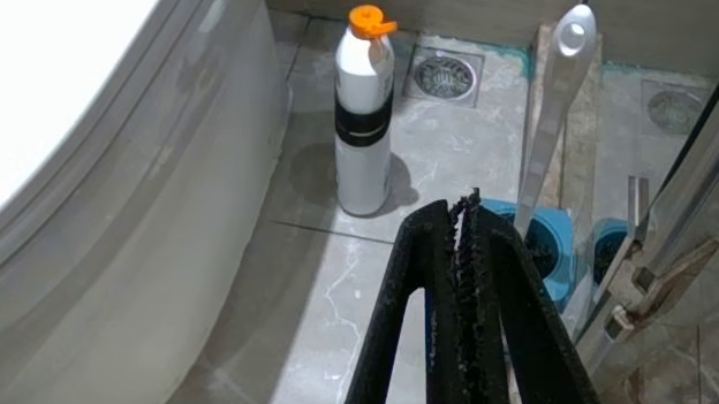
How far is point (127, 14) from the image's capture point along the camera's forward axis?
40.2cm

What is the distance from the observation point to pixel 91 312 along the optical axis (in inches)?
19.84

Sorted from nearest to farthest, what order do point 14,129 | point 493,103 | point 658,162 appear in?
point 14,129 → point 658,162 → point 493,103

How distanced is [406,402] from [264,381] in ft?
0.445

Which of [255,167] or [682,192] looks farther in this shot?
[255,167]

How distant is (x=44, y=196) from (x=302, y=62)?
618 millimetres

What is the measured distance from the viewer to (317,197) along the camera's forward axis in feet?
2.679

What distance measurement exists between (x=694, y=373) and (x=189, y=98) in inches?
20.59

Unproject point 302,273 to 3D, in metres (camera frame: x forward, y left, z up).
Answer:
(0.762, 0.061, -0.074)

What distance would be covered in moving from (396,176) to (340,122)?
172 millimetres

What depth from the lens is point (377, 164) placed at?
2.400 ft

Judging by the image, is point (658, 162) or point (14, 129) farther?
point (658, 162)

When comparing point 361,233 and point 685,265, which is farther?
point 361,233

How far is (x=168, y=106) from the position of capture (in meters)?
0.439

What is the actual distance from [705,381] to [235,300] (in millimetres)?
459

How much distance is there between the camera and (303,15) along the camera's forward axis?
100.0 centimetres

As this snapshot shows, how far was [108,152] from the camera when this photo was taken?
0.393 m

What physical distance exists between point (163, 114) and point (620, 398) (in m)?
0.474

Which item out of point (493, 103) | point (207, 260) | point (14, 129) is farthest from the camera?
point (493, 103)

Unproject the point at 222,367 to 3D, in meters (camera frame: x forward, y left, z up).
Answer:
(0.700, 0.132, -0.158)

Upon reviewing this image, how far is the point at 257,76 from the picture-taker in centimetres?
74.8

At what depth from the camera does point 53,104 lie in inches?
14.43

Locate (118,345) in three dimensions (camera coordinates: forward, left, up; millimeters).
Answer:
(570, 188, -112)
